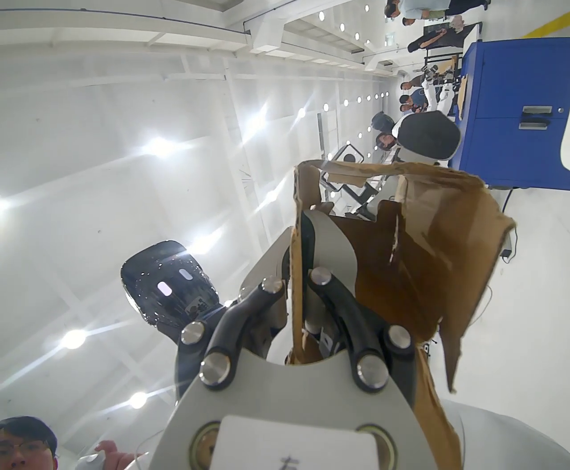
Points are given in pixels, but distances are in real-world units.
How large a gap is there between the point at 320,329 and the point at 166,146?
415.7 cm

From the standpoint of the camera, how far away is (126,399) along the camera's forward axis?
2996mm

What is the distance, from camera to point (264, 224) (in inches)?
195.72

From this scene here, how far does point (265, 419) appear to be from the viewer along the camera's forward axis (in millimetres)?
50

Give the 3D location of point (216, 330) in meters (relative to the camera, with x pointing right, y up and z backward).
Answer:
(-0.026, -0.036, -0.070)

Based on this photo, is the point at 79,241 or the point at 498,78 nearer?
the point at 498,78

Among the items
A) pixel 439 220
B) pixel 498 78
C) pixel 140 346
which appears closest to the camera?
pixel 439 220

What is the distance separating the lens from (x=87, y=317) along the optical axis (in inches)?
108.74

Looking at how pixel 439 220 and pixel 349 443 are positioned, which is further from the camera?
pixel 439 220

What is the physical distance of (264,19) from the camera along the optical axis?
3.74m

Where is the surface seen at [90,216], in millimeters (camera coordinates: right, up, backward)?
(-2853, 95, -2782)

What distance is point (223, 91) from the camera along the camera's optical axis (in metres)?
4.05

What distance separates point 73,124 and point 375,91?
9.14 meters

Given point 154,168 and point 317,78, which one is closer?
point 154,168

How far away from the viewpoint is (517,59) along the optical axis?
30.67 inches

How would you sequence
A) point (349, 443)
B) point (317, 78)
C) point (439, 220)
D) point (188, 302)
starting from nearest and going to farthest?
point (349, 443)
point (439, 220)
point (188, 302)
point (317, 78)

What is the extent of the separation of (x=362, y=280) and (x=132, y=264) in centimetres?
51.1

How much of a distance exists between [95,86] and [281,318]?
4.28 m

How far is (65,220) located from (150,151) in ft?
4.98

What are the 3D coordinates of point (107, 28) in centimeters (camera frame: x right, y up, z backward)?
(-242.7, 252.0, -239.7)

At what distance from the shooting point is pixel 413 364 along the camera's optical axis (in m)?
0.06

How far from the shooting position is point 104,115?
9.181 ft

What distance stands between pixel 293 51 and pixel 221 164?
10.527 ft
